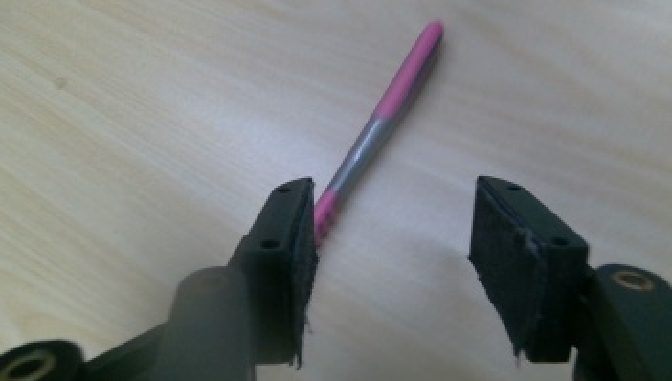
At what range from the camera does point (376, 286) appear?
139 mm

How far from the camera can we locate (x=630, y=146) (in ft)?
0.457

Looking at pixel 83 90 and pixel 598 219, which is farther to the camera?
pixel 83 90

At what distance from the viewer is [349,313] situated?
0.453 feet

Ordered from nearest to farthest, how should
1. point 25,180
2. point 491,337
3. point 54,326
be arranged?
point 491,337 → point 54,326 → point 25,180

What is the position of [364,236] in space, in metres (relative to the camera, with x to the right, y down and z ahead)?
(0.010, 0.016, 0.145)

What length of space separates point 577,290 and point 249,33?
161 mm

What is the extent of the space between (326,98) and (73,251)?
112mm

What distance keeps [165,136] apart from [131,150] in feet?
0.050

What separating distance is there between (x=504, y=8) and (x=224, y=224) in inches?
5.50

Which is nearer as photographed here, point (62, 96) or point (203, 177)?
point (203, 177)

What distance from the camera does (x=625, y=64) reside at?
14.9cm

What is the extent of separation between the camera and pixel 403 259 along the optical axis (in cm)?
14.1

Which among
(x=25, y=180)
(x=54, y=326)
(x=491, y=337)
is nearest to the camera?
(x=491, y=337)

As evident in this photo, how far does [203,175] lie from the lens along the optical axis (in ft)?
0.535

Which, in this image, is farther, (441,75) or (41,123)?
(41,123)

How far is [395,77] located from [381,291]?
3.12 inches

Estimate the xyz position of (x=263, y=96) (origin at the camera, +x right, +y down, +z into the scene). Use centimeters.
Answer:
(-2.9, -3.8, 17.0)

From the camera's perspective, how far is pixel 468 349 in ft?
0.421

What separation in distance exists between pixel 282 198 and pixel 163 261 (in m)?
0.084

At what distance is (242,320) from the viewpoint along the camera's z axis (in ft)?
0.202

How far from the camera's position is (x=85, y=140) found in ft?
0.584

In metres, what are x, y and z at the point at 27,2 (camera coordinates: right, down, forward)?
(-0.152, -0.093, 0.211)
